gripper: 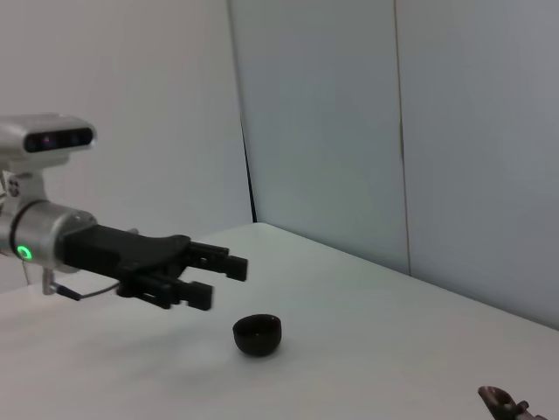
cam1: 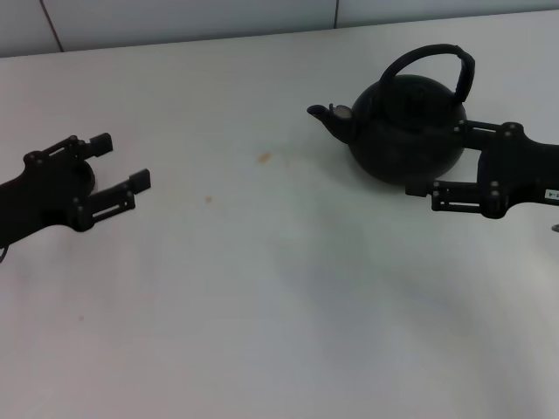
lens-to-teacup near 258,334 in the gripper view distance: 0.549 m
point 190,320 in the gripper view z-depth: 0.649 m
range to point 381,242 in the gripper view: 0.756 m
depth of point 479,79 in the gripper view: 0.555 m
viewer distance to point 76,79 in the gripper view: 0.814 m
